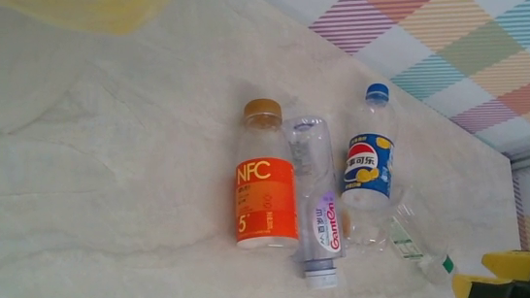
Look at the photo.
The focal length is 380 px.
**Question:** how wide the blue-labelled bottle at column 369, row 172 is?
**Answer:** I'd estimate 0.056 meters.

